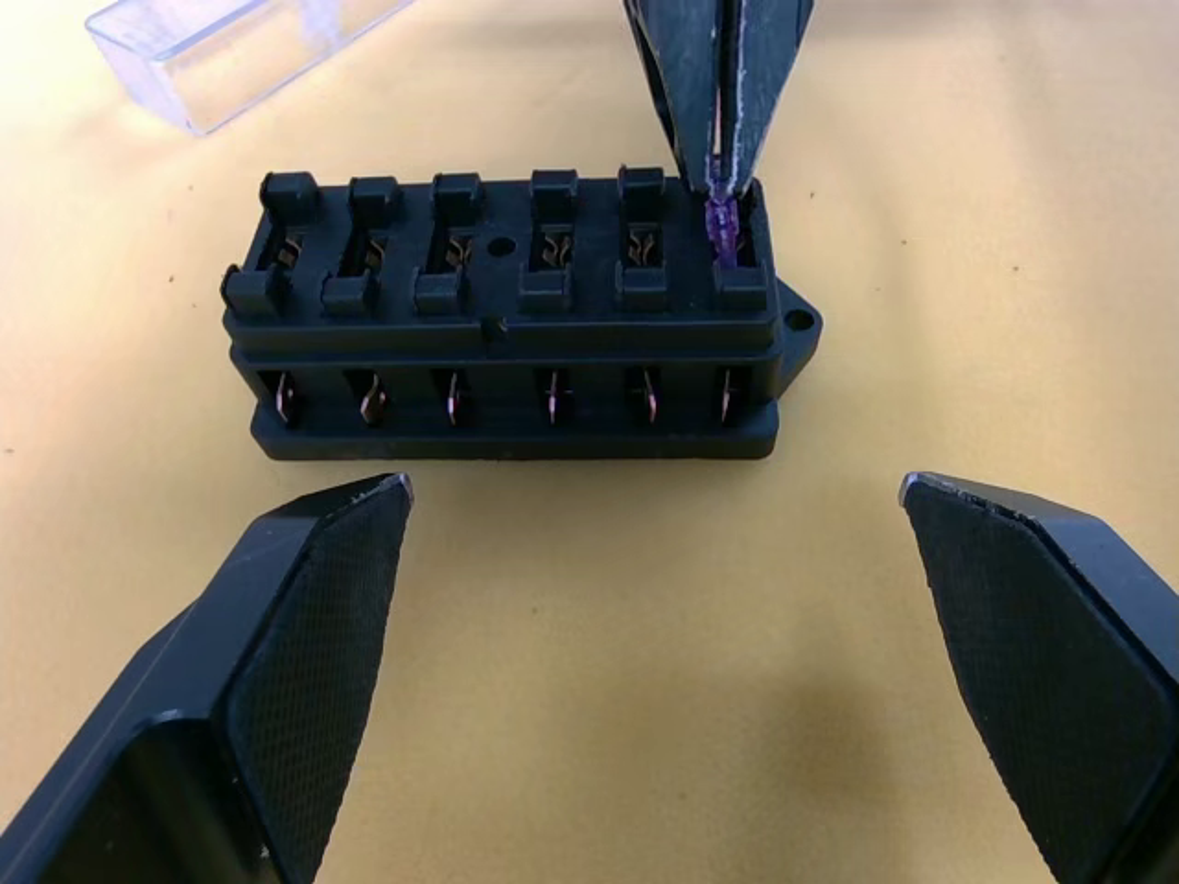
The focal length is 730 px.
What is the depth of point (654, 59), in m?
0.10
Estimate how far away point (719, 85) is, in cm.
10.0
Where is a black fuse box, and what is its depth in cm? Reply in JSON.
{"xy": [555, 314], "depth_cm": 11.2}
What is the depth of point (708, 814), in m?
0.10
